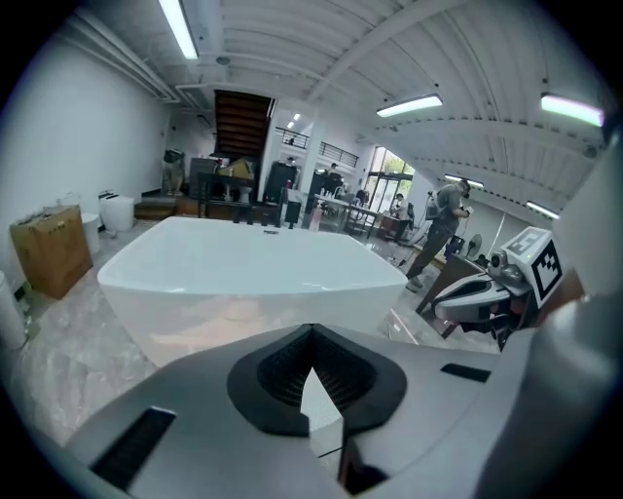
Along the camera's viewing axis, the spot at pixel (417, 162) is 3.80 m out.
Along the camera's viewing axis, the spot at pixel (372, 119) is 2.62 m out.
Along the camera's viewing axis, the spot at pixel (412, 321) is 1.30 m out.
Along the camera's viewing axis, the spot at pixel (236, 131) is 3.14 m out.
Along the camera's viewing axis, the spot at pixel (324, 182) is 3.55 m out.
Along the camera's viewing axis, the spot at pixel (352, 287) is 0.61 m out.
